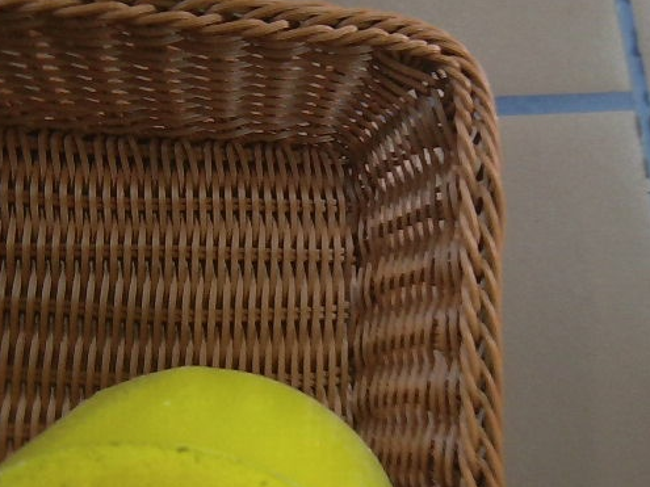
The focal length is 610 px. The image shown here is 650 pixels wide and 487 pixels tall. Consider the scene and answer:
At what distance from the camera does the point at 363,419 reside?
0.803 ft

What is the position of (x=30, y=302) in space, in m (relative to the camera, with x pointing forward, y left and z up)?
(0.235, 0.112, -0.023)

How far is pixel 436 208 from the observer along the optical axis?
0.748 ft

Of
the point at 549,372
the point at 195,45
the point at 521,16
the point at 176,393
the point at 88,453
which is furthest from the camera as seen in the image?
the point at 521,16

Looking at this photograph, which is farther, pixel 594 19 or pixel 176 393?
pixel 594 19

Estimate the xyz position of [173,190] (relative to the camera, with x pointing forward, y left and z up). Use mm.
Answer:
(252, 62, 21)

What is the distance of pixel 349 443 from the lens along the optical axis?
13.0 centimetres

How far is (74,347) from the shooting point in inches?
9.34

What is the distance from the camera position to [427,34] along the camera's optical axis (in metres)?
0.216

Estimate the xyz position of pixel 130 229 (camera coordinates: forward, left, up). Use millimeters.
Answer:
(248, 78, 6)

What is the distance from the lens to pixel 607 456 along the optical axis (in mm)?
277

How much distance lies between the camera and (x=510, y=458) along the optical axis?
10.59 inches

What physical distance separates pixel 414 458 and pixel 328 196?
11.1 cm

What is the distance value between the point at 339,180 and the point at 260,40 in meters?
0.072

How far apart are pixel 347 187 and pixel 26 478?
0.185 meters

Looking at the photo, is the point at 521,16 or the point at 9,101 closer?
the point at 9,101

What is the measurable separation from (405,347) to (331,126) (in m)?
0.096

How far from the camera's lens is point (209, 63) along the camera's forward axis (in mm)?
222

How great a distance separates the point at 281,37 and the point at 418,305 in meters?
0.107

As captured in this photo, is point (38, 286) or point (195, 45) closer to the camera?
point (195, 45)

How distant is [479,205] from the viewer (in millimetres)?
217

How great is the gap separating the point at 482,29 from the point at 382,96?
94 mm

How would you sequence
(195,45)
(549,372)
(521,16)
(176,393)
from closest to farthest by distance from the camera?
(176,393)
(195,45)
(549,372)
(521,16)
